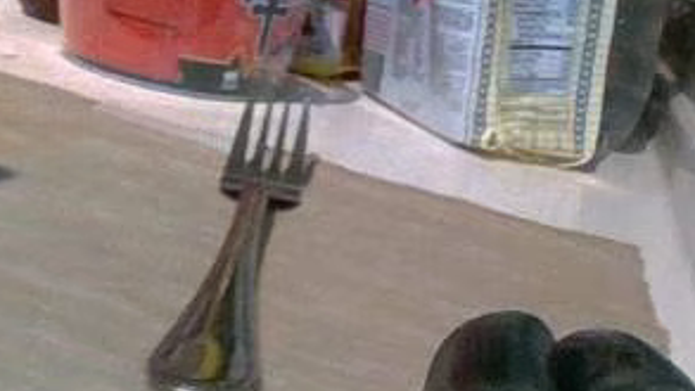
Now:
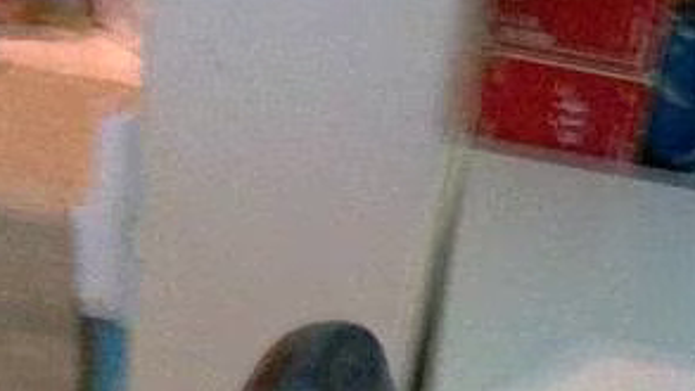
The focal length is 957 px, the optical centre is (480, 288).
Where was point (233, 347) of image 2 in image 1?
out of view
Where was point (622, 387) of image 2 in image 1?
out of view
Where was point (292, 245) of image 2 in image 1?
out of view
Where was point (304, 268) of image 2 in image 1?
out of view
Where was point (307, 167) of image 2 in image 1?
out of view
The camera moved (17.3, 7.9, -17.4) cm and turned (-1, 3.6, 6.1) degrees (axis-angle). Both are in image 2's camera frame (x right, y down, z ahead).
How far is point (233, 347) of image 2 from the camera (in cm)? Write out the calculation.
Same point in image 1: out of view, so can't triangulate
Estimated depth ≈ 32.6 cm
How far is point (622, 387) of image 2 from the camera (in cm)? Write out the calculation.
Same point in image 1: out of view, so can't triangulate
Estimated depth ≈ 46.0 cm
